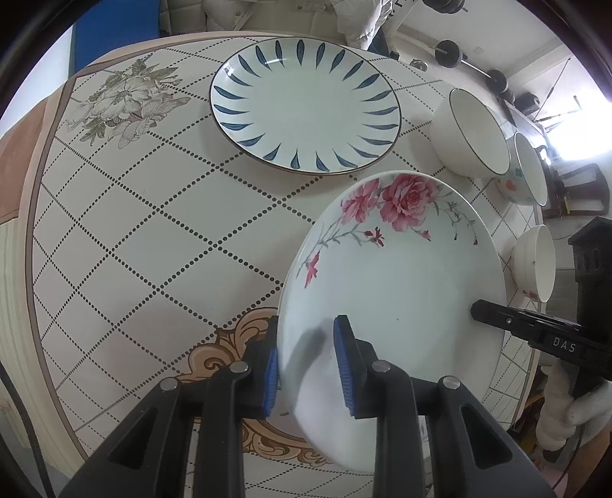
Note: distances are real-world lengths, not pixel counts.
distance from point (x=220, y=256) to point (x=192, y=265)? 0.025 metres
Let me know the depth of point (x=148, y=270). 0.163 metres
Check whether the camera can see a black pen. No
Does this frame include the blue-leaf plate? Yes
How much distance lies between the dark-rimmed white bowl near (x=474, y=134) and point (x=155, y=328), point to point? 0.431 metres
